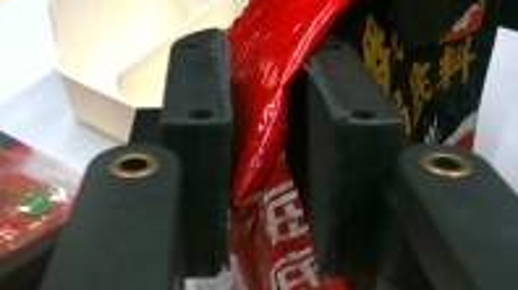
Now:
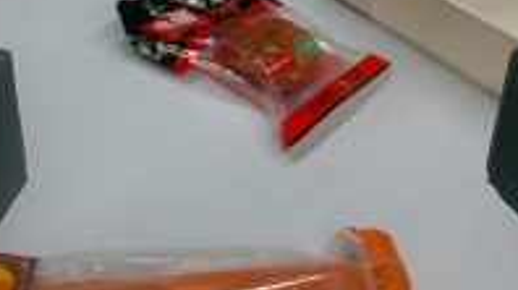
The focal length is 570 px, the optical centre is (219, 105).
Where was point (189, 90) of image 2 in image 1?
out of view
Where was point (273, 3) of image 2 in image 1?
[16, 152]
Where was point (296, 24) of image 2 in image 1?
[31, 176]
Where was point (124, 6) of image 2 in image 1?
out of view
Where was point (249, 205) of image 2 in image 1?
out of view
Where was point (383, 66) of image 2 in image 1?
hidden
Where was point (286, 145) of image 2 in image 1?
out of view
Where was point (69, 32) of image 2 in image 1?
out of view
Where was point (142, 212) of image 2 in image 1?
out of view
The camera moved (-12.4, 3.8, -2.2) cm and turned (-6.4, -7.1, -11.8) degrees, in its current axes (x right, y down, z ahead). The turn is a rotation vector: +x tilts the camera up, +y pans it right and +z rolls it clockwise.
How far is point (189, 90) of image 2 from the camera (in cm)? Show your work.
Match in image 1: out of view, so can't triangulate
Depth ≈ 35.2 cm
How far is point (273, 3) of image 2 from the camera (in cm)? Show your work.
Match in image 1: (16, 152)
Lens distortion: small
With the camera's turn undone = (16, 152) rotated by (6.4, 7.1, 11.8) degrees = (93, 54)
Shift in x = 93 - 273 = -180 px
Pixels from centre = 93 - 219 = -126 px
Depth = (focal length · move right - pixels from centre · move ahead) / shift = (570 · (-12.4) - (-126) · (-2.2)) / (-180) = (-7068 - 277.2) / (-180) = -7345.2 / (-180) = 40.8 cm
